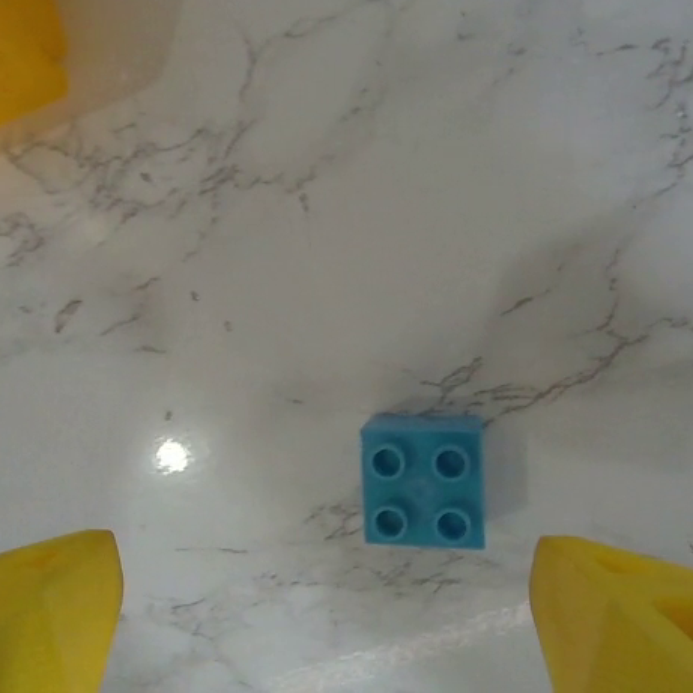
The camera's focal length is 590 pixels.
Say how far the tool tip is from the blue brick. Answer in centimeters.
6.5

